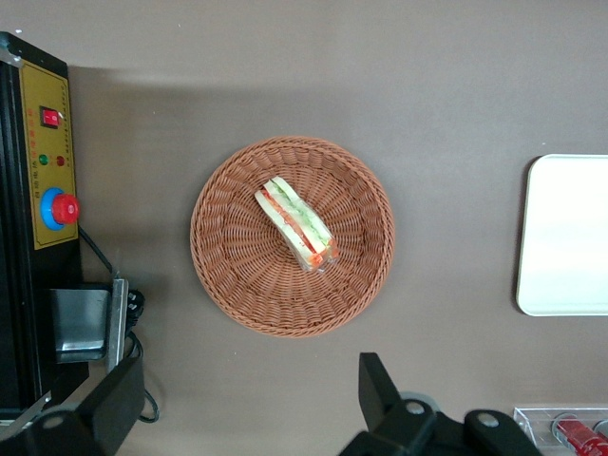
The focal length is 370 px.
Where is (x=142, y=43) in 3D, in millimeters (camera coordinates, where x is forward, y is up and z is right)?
(533, 277, -239)

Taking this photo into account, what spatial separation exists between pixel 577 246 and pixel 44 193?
798mm

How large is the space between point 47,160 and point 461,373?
71.0 centimetres

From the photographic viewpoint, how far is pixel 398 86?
55.6cm

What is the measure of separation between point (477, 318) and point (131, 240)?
57.8 centimetres

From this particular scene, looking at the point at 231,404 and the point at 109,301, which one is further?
the point at 231,404

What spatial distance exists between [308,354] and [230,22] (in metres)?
0.53

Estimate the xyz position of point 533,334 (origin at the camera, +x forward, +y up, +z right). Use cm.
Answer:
(62.5, -17.4, 38.7)

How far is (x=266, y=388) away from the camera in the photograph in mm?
621

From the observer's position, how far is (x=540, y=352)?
630 millimetres

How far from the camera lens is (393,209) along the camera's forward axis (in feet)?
1.92

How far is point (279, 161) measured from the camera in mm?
541

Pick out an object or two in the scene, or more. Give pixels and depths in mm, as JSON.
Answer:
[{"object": "sandwich", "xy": [296, 225], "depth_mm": 476}, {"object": "cream tray", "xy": [569, 237], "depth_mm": 599}, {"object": "round reddish-brown basket", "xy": [228, 271], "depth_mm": 568}, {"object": "yellow panel", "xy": [46, 153], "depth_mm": 476}]

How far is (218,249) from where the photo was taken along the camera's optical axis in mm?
562

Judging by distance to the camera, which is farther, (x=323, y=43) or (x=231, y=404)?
(x=231, y=404)

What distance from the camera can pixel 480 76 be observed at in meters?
0.56

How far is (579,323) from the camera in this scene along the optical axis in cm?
62.4

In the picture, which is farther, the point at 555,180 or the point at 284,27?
the point at 555,180
